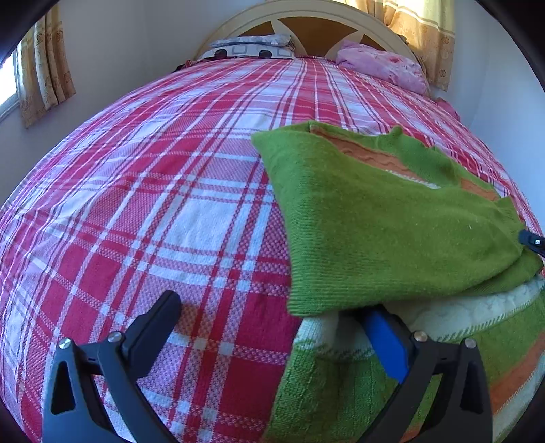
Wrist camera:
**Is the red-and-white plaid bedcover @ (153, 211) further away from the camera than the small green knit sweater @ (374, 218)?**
Yep

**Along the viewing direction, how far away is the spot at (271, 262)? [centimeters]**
Roughly 12.2 centimeters.

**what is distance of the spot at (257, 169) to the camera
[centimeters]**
17.5 centimeters.

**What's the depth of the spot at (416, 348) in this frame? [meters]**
0.054 meters.

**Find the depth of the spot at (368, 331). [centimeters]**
Roughly 8.5 centimeters from the viewpoint.

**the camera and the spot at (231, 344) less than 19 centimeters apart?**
Yep

